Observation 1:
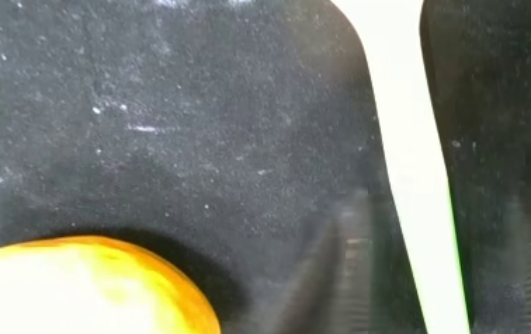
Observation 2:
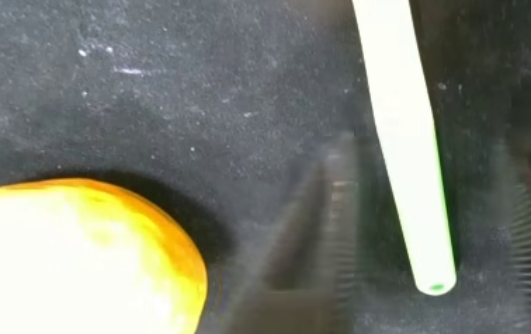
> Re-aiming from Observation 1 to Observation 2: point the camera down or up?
down
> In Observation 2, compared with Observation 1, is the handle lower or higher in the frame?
higher
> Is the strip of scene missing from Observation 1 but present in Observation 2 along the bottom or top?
bottom
